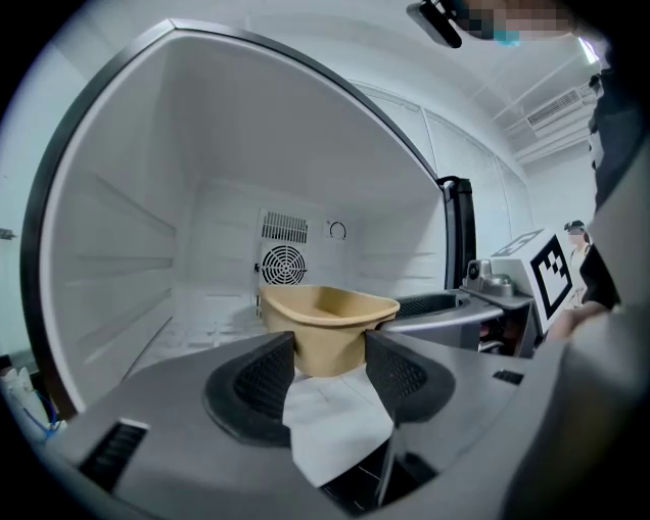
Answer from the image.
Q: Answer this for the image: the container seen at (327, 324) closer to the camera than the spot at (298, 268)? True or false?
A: true
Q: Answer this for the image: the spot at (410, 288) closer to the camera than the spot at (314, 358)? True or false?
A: false
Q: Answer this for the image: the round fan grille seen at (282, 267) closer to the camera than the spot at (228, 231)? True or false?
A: false
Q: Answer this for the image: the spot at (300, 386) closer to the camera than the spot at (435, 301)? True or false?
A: false
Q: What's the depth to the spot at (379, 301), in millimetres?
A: around 141 millimetres
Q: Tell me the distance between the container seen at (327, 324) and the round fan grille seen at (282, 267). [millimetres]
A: around 199 millimetres
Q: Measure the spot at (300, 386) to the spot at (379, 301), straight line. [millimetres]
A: around 298 millimetres
